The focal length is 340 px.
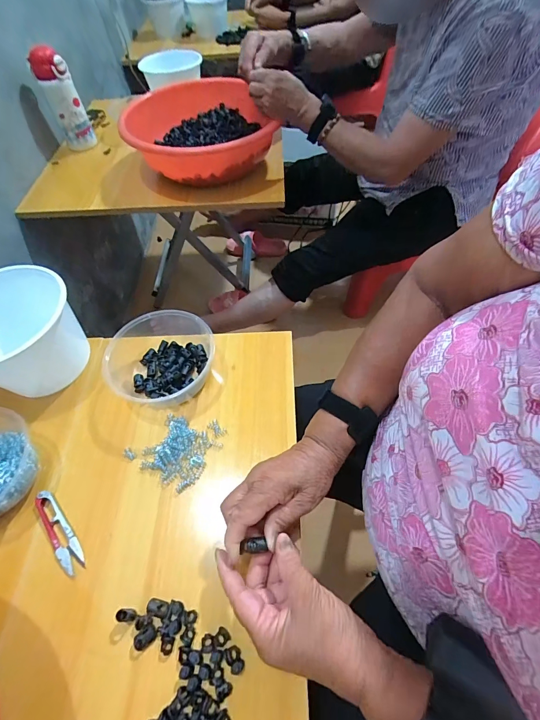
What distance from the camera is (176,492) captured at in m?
0.401

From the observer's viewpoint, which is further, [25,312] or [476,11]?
[476,11]

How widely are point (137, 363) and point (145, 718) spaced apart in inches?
15.05

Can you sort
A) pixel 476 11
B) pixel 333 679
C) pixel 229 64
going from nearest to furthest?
pixel 333 679, pixel 476 11, pixel 229 64

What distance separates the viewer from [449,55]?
558 mm

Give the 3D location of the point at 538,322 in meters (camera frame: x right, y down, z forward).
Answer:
(0.155, -0.022, 0.196)

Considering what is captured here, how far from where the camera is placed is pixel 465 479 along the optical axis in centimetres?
22.1

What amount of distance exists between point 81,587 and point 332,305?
108.8 centimetres

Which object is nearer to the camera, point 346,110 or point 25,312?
point 25,312

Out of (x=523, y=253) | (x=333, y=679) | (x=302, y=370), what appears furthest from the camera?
(x=302, y=370)

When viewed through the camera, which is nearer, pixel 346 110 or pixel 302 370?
pixel 302 370

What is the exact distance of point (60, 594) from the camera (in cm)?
35.1

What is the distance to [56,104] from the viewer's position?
775mm

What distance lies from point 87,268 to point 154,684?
104.0 centimetres

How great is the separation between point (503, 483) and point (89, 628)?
0.393 m

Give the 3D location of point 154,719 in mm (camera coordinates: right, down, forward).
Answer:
(-101, 313, 297)

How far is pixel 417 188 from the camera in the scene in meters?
0.773

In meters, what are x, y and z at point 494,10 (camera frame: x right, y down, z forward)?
(0.333, -0.518, 0.504)

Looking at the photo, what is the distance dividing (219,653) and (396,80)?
1071mm

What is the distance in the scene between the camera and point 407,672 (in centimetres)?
24.6

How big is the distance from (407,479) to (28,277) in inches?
20.07

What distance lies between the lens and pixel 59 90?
0.753m

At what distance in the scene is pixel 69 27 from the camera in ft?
3.084
